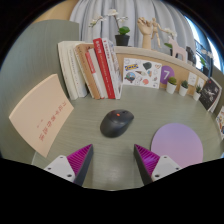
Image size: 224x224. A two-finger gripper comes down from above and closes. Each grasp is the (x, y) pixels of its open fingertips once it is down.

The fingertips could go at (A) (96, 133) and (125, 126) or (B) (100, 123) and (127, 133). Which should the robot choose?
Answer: B

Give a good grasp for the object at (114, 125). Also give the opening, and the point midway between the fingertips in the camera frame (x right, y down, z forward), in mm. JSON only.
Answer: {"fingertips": [[101, 120], [129, 133]], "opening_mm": 89, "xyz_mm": [6, 41, 239]}

